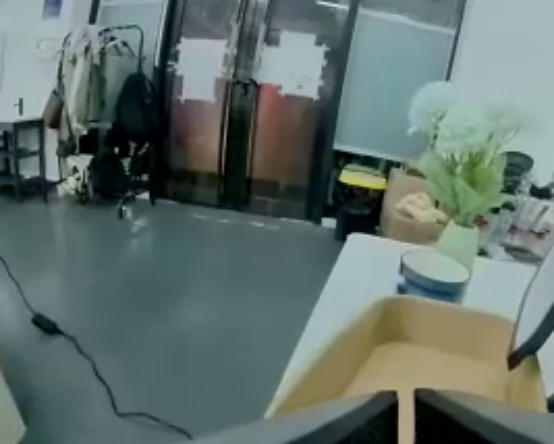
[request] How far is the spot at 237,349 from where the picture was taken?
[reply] 1.39 metres
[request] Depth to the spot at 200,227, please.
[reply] 2.72 metres
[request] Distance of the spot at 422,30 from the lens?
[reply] 2.32 metres
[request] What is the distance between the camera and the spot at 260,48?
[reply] 2.69 metres
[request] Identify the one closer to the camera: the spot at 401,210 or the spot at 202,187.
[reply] the spot at 401,210
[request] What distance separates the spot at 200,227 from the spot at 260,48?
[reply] 1.61 metres
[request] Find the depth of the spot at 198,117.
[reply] 3.01 metres
